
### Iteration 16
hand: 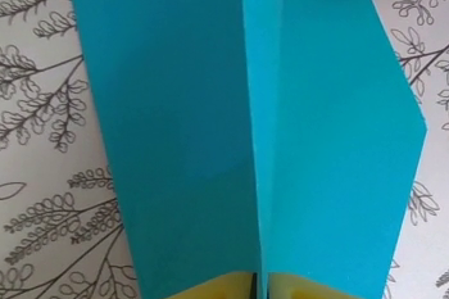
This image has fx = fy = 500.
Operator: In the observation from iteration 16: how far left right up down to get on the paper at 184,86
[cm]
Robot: left by 1.9, up by 2.1

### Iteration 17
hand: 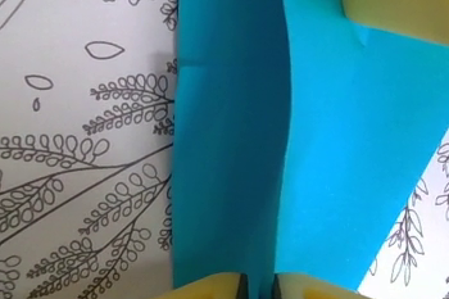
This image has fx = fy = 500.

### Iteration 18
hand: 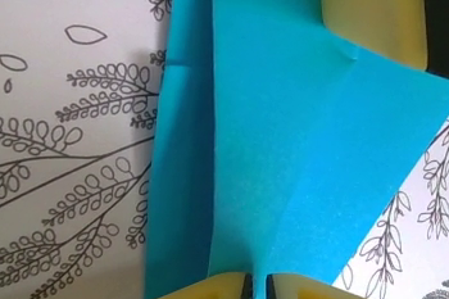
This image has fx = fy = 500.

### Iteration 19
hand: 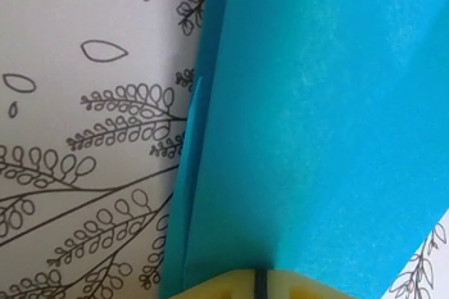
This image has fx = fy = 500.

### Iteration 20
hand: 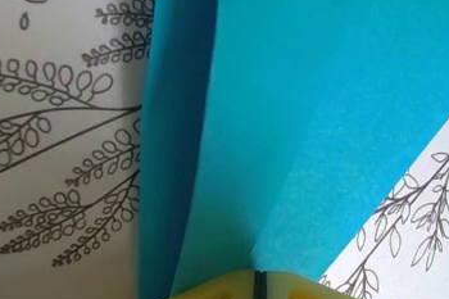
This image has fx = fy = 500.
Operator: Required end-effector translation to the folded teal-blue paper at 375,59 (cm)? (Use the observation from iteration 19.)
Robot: right by 2.2, up by 3.9, forward by 2.1
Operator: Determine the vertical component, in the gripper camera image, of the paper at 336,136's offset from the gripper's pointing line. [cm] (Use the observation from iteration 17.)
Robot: up by 1.5
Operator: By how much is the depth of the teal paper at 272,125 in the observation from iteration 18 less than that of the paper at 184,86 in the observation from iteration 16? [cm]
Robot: 2.0
